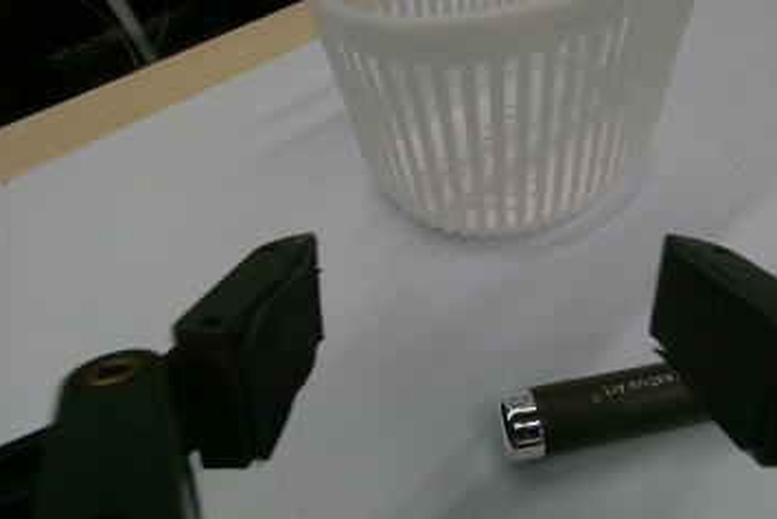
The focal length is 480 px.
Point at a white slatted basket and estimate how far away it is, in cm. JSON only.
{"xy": [504, 93], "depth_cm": 12.5}
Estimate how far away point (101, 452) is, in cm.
5.3
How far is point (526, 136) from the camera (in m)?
0.141
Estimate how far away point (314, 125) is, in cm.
23.9
